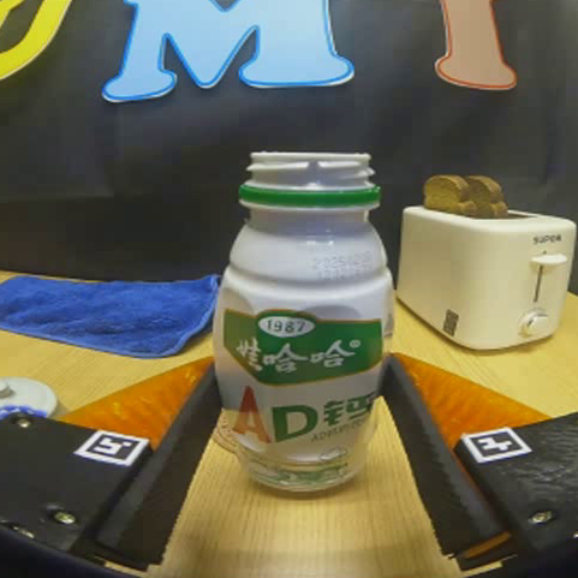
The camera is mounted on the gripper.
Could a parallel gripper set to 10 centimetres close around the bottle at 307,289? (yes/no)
yes

